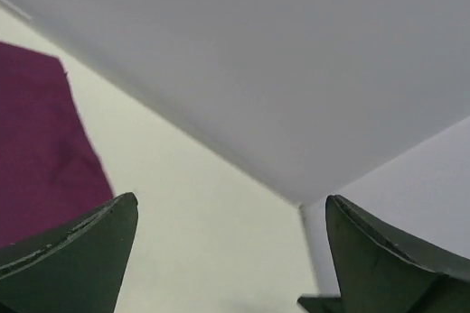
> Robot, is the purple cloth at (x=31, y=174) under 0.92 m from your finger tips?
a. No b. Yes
b. Yes
